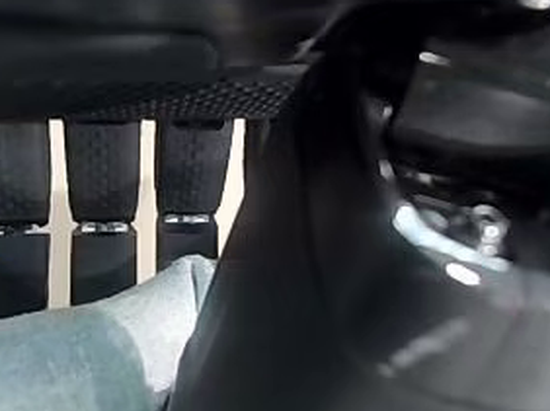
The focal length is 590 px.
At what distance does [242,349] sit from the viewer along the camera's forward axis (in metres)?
0.087

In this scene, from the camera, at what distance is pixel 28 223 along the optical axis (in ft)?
0.423

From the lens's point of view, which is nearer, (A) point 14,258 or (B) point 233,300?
(B) point 233,300

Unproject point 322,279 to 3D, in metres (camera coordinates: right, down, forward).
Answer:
(0.005, 0.009, 0.073)

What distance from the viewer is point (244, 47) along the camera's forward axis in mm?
72

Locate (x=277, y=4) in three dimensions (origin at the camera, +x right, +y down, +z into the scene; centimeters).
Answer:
(0.0, -2.2, 6.4)

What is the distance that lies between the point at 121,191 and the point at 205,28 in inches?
2.80

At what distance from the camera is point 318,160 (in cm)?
7.2

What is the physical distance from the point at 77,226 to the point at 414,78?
9.8 cm

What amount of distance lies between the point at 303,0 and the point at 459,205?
30mm

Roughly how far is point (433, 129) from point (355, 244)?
0.053 feet

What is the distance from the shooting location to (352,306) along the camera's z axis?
70 mm

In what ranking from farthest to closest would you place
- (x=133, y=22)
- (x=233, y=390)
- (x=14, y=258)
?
(x=14, y=258) → (x=233, y=390) → (x=133, y=22)

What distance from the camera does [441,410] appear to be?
7.3cm

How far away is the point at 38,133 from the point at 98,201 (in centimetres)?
2.4

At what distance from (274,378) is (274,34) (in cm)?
4.5

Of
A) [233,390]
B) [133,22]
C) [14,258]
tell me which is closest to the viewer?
[133,22]

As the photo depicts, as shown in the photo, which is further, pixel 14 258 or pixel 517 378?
pixel 14 258

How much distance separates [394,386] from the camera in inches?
2.82

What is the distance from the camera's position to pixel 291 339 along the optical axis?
0.078 metres

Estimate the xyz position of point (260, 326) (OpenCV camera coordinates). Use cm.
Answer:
(-0.2, 1.7, 8.3)

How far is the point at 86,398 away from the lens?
0.090m

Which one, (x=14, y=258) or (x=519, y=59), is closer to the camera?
(x=519, y=59)
